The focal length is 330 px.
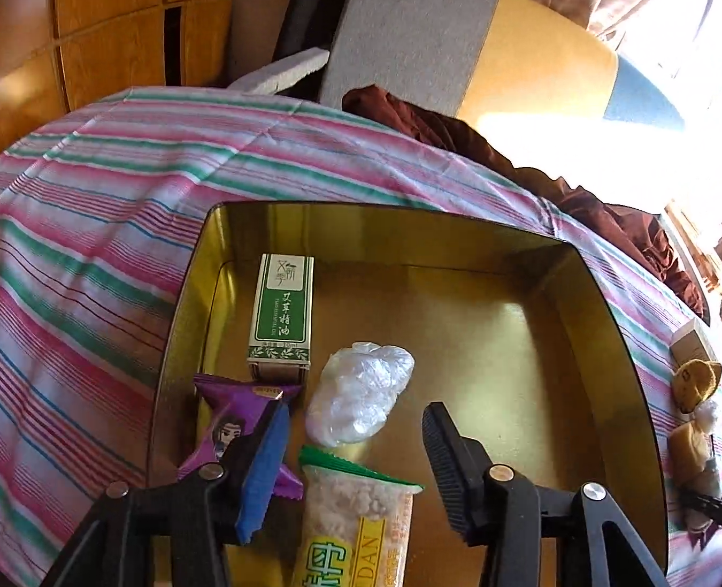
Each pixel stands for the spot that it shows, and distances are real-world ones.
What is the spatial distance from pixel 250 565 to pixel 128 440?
0.094 meters

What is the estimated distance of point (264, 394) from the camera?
0.139 metres

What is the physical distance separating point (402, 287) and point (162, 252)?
18.2 centimetres

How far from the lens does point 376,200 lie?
0.292 m

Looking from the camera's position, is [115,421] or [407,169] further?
[407,169]

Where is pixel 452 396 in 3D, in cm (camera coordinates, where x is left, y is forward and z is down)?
(-5.7, 19.0, 6.3)

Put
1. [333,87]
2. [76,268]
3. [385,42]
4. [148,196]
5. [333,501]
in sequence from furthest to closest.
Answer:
[333,87], [385,42], [148,196], [76,268], [333,501]

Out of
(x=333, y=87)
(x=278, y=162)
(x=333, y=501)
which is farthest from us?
(x=333, y=87)

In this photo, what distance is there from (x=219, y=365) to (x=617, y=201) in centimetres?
113.5

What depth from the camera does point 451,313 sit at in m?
0.228

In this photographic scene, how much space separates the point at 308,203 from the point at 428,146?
0.277 meters

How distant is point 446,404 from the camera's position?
0.609 ft

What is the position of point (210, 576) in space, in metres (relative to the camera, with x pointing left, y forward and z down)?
(0.027, 0.038, 0.050)

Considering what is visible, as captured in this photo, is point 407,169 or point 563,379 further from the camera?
point 407,169

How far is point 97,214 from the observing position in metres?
0.226

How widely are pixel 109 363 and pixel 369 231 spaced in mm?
191

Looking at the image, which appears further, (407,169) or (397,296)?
(407,169)

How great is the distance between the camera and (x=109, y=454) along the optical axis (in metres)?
0.125

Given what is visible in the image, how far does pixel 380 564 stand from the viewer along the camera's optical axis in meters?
0.104

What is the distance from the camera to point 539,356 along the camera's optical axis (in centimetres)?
22.1

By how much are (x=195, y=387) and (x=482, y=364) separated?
17.8 cm

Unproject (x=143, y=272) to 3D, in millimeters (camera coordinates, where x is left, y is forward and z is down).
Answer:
(158, 202, -19)

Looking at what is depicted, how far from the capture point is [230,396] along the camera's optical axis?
13.2 cm
